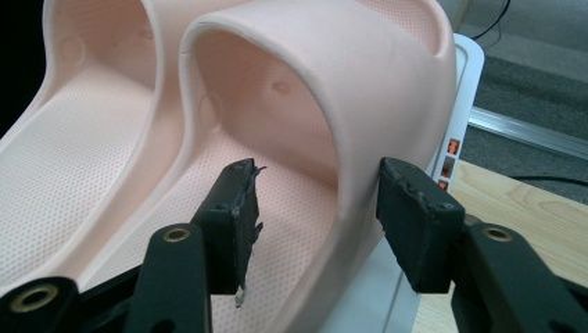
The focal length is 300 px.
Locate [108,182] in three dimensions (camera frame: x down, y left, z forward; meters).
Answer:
(0.008, 0.090, 0.147)

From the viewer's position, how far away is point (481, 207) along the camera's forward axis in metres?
0.312

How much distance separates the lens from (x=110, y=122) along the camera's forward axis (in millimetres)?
163

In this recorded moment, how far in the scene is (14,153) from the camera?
15.7 cm

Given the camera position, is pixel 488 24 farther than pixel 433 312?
Yes

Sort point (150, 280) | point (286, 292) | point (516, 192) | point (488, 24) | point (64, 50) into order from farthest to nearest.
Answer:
point (488, 24), point (516, 192), point (64, 50), point (286, 292), point (150, 280)

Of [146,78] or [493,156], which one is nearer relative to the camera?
[146,78]

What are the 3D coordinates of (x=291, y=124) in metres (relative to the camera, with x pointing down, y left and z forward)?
(-0.022, 0.001, 0.158)

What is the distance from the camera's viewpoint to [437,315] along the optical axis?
10.59 inches

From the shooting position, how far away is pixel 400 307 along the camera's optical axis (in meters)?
0.126

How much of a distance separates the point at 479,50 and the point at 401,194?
0.160 m

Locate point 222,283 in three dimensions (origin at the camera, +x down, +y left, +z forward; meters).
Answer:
(0.029, 0.017, 0.074)

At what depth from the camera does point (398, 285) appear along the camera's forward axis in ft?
0.426

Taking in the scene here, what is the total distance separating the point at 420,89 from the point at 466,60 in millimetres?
88

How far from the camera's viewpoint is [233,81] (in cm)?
15.3

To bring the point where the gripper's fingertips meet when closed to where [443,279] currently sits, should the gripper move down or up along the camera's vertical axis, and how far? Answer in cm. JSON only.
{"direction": "down", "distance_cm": 2.1}

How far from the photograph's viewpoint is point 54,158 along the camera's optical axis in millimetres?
154

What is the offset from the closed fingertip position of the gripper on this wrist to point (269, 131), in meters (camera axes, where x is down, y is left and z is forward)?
(-0.025, 0.021, 0.046)

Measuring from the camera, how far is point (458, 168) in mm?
336

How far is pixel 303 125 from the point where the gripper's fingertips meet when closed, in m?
0.053

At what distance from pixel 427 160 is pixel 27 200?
0.628 ft

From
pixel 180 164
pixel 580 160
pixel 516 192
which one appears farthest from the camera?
pixel 580 160

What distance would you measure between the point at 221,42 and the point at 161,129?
5.4cm

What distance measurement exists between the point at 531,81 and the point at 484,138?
360 millimetres

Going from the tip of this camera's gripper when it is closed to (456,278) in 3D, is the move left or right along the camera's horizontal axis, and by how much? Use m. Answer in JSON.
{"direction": "right", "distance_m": 0.030}

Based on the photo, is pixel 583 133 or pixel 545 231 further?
pixel 583 133

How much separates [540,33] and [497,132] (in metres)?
0.586
